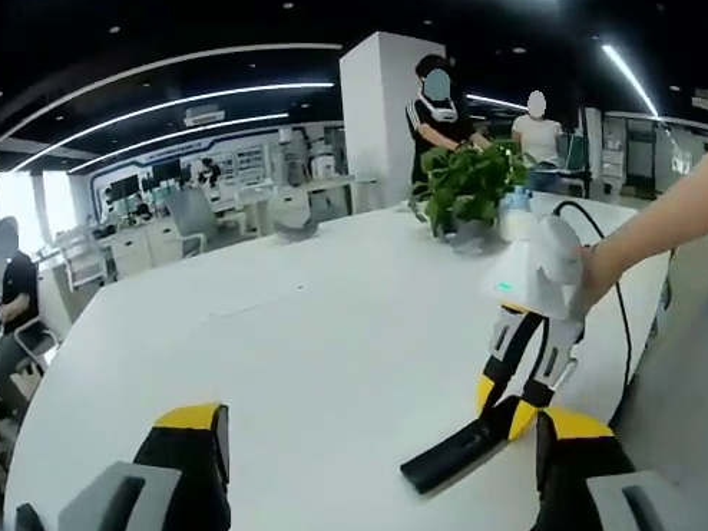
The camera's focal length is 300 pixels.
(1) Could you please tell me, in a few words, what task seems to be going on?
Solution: Gripping an object on a table
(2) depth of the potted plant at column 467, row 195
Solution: 2.5 ft
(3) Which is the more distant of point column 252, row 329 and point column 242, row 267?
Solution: point column 242, row 267
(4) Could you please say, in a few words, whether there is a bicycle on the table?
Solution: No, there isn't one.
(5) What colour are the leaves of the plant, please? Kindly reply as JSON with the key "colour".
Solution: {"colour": "green"}
